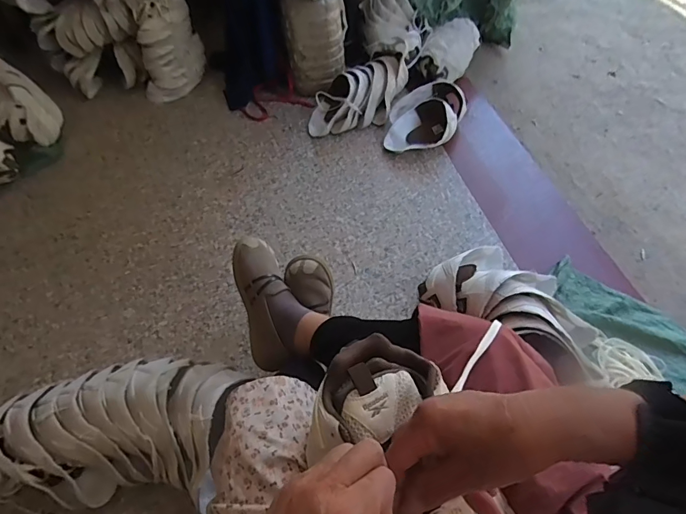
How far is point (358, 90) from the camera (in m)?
1.176
